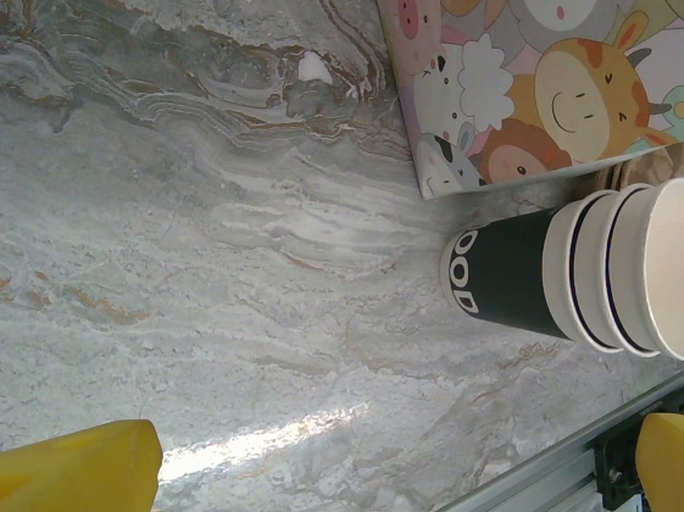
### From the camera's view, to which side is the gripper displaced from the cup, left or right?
left

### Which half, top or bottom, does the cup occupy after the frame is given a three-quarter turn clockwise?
top

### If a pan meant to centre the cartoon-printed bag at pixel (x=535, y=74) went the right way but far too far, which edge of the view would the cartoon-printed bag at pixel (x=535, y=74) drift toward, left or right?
left

